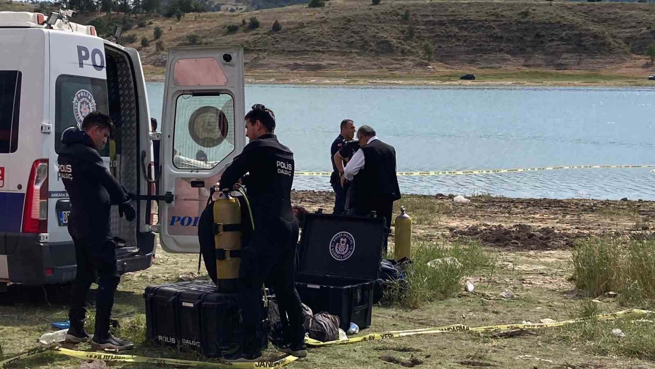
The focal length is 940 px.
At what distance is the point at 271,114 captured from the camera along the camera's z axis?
268 inches

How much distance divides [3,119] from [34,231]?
1019 millimetres

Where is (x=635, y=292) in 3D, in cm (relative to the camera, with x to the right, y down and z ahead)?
(290, 102, 889)

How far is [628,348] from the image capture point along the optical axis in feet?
23.2

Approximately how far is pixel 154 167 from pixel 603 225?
25.8 ft

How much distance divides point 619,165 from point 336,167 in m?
18.8

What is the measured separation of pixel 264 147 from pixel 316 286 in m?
1.74

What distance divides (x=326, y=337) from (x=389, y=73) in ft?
234

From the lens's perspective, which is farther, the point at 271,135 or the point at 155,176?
the point at 155,176

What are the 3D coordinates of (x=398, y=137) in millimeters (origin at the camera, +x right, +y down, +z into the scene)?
(2727, -1774, 36000)

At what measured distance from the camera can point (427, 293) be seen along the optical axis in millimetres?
8914

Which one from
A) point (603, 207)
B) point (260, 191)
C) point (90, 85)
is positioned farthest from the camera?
point (603, 207)

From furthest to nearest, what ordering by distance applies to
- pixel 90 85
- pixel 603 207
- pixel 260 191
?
pixel 603 207
pixel 90 85
pixel 260 191

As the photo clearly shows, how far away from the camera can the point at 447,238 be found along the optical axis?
13.0 meters

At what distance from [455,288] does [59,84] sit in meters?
4.22

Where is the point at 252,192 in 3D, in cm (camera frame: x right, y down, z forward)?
(-52, 5, 656)

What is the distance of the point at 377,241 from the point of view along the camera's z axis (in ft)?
27.8

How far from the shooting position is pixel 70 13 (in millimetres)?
8500

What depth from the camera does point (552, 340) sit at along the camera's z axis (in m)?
7.49

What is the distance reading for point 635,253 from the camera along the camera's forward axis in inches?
368

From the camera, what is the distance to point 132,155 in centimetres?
916

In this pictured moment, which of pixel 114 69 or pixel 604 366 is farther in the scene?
pixel 114 69

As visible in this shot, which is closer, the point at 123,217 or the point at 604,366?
the point at 604,366
